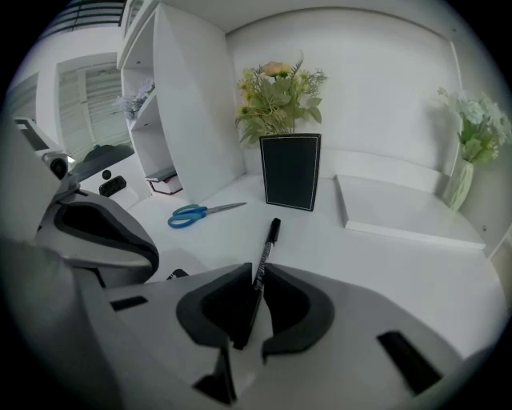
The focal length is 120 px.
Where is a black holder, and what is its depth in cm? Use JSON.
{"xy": [290, 157], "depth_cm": 16.2}
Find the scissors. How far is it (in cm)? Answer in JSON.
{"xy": [194, 212], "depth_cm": 21.6}
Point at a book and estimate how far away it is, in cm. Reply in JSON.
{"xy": [170, 186], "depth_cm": 28.7}
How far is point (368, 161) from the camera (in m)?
0.237
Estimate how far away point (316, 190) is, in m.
0.173
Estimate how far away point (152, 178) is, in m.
0.283
